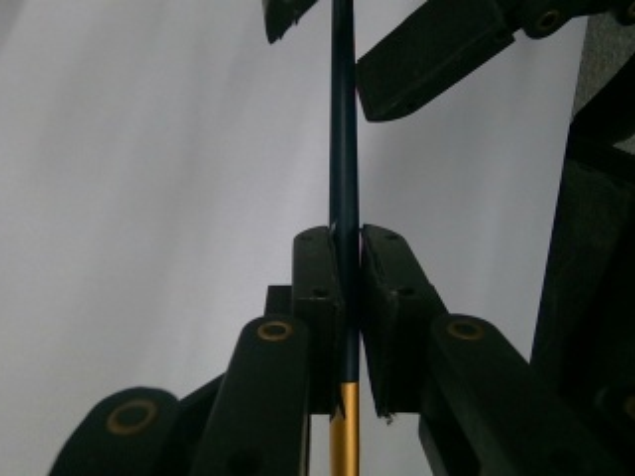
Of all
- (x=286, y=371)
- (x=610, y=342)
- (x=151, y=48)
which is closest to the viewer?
(x=286, y=371)

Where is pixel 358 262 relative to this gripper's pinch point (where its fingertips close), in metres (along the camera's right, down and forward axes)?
(0.003, -0.002, -0.019)

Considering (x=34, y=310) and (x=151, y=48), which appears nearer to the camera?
(x=34, y=310)

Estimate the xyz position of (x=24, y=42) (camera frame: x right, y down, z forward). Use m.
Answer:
(-0.143, -0.096, 0.204)

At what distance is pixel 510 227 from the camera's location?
21.6 centimetres

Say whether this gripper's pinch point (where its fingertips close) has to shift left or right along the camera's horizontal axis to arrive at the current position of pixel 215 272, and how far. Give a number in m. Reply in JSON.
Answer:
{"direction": "left", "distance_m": 0.053}

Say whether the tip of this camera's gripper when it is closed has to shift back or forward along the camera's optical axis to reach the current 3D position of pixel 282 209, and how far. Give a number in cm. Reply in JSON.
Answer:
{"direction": "forward", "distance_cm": 9.1}

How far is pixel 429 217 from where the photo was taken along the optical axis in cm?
21.2

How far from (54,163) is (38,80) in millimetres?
43

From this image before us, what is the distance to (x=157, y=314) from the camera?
0.627ft

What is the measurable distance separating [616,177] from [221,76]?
1.122 feet

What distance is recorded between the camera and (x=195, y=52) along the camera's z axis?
0.697 feet

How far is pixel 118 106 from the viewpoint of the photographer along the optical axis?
0.20 meters

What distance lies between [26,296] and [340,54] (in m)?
0.18

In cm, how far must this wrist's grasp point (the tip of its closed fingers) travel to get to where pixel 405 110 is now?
4.8

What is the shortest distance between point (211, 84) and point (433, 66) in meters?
0.13

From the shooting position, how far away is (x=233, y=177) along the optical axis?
20.5 cm

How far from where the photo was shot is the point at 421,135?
0.717ft

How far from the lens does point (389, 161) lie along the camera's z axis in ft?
0.70

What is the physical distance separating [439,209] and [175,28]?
0.16 metres

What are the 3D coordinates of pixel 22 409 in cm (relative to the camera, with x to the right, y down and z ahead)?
(-12.6, 7.4, 17.9)

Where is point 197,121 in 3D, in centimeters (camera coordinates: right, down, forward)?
(-5.8, -5.6, 20.7)

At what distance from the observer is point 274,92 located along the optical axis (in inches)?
8.41

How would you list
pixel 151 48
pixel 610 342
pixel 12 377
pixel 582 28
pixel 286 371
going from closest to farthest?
pixel 286 371 → pixel 12 377 → pixel 151 48 → pixel 582 28 → pixel 610 342

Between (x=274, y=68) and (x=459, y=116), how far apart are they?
97 millimetres

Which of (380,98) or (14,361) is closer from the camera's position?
(380,98)
